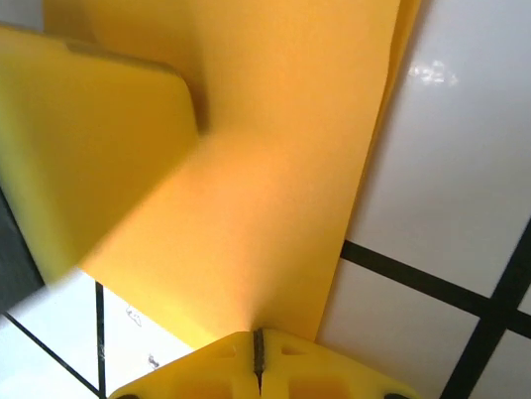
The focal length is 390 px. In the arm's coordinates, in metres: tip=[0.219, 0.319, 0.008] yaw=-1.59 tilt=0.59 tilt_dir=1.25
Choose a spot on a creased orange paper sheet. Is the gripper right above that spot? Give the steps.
Creased orange paper sheet: pixel (284, 53)
Going straight down, the gripper lands at: (265, 349)
Offset right in the picture: about 0.008 m
Offset up in the picture: about 0.066 m
Picture right, in the arm's axes = (cos(yaw), sin(yaw)) = (cos(-1.59), sin(-1.59)) = (-0.019, -1.000)
Picture up, in the arm's axes = (-sin(yaw), cos(yaw)) = (1.000, -0.019)
Move = offset right * picture right + offset up * picture up = 0.008 * (-0.019, -1.000) + 0.066 * (1.000, -0.019) = (0.066, -0.009) m
Goal = tip + move = (0.219, 0.319) + (0.066, -0.009) = (0.285, 0.310) m
Length of the move = sqrt(0.066^2 + (-0.009)^2) = 0.067 m
Lined up (within 0.02 m)? 0.067 >= 0.02, so no
